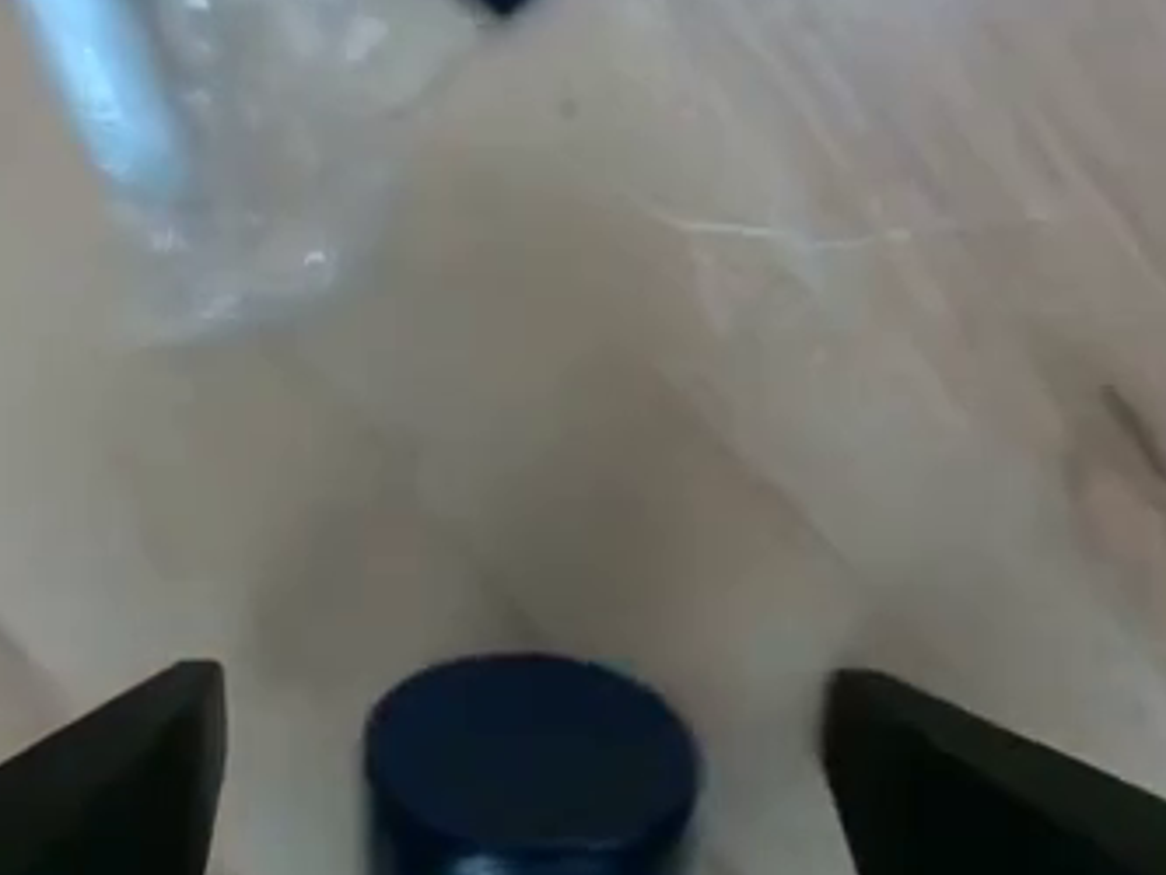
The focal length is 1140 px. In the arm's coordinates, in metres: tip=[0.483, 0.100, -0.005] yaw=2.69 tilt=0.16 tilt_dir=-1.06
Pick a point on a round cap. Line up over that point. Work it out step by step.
Round cap: at (526, 775)
Going straight down, the gripper lands at: (533, 713)
Error right in the image ~ 0.001 m
Error up in the image ~ 0.000 m
Image right, in the arm's axes = (cos(yaw), sin(yaw)) = (cos(2.69), sin(2.69)) = (-0.900, 0.436)
Image up, in the arm's axes = (-sin(yaw), cos(yaw)) = (-0.436, -0.900)
Move = error right * image right + error up * image up = 0.001 * (-0.900, 0.436) + 0.000 * (-0.436, -0.900) = (-0.001, 0.000) m
New position = tip + move = (0.483, 0.100) + (-0.001, 0.000) = (0.482, 0.100) m
Distance to move = sqrt((-0.001)**2 + 0.000**2) = 0.001 m
Already lined up (within 0.02 m)? 0.001 < 0.02, so yes
